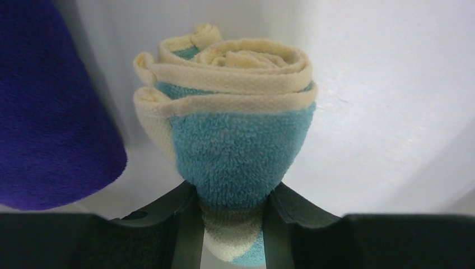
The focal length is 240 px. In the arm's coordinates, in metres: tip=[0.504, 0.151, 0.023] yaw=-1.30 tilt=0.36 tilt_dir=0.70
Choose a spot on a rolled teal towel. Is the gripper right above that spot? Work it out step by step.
Rolled teal towel: pixel (238, 145)
Spot straight below the gripper: (234, 168)
Offset right in the picture ~ 0.010 m
Offset up in the picture ~ 0.047 m
Picture right, in the arm's axes = (cos(yaw), sin(yaw)) = (cos(-1.30), sin(-1.30)) = (0.267, -0.964)
Picture up, in the arm's axes = (-sin(yaw), cos(yaw)) = (0.964, 0.267)
Move = offset right * picture right + offset up * picture up = 0.010 * (0.267, -0.964) + 0.047 * (0.964, 0.267) = (0.048, 0.003) m
Target = tip + move = (0.504, 0.151) + (0.048, 0.003) = (0.552, 0.154) m
Length of the move = sqrt(0.048**2 + 0.003**2) = 0.048 m
Lined up (within 0.02 m)? 0.048 >= 0.02, so no
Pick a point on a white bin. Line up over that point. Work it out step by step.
White bin: pixel (381, 112)
Spot straight below the gripper: (234, 168)
Offset right in the picture ~ 0.081 m
Offset up in the picture ~ 0.037 m
Picture right, in the arm's axes = (cos(yaw), sin(yaw)) = (cos(-1.30), sin(-1.30)) = (0.267, -0.964)
Picture up, in the arm's axes = (-sin(yaw), cos(yaw)) = (0.964, 0.267)
Move = offset right * picture right + offset up * picture up = 0.081 * (0.267, -0.964) + 0.037 * (0.964, 0.267) = (0.057, -0.068) m
Target = tip + move = (0.504, 0.151) + (0.057, -0.068) = (0.561, 0.083) m
Length of the move = sqrt(0.057**2 + (-0.068)**2) = 0.089 m
Lined up before moving (within 0.02 m)? 0.089 >= 0.02, so no
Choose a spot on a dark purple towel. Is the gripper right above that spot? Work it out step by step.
Dark purple towel: pixel (50, 106)
Spot straight below the gripper: (234, 168)
Offset right in the picture ~ -0.083 m
Offset up in the picture ~ 0.047 m
Picture right, in the arm's axes = (cos(yaw), sin(yaw)) = (cos(-1.30), sin(-1.30)) = (0.267, -0.964)
Picture up, in the arm's axes = (-sin(yaw), cos(yaw)) = (0.964, 0.267)
Move = offset right * picture right + offset up * picture up = -0.083 * (0.267, -0.964) + 0.047 * (0.964, 0.267) = (0.023, 0.093) m
Target = tip + move = (0.504, 0.151) + (0.023, 0.093) = (0.527, 0.244) m
Length of the move = sqrt(0.023**2 + 0.093**2) = 0.096 m
Lined up (within 0.02 m)? 0.096 >= 0.02, so no
